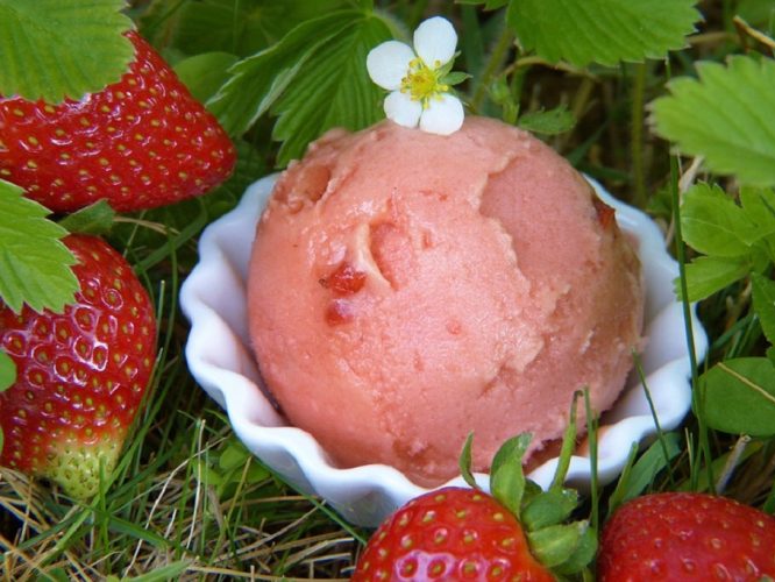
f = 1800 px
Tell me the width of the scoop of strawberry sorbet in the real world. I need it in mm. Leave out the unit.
61
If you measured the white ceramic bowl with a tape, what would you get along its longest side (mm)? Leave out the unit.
81
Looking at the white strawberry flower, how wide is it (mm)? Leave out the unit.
17
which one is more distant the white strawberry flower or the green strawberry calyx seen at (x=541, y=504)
white strawberry flower
